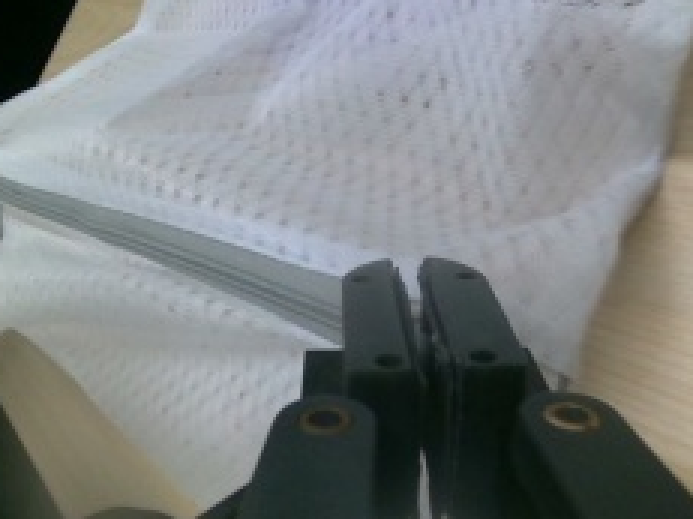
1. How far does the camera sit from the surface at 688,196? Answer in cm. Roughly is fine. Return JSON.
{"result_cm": 16}
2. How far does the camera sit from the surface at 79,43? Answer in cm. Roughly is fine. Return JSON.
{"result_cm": 54}
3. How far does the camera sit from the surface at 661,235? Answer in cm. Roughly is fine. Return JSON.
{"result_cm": 16}
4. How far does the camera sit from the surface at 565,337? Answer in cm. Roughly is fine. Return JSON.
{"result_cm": 13}
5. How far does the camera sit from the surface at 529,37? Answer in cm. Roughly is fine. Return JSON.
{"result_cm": 17}
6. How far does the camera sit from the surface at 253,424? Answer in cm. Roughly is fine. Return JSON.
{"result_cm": 17}
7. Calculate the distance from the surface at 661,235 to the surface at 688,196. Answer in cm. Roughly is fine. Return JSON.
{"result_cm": 1}
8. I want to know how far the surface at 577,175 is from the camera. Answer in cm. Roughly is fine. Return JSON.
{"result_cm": 16}
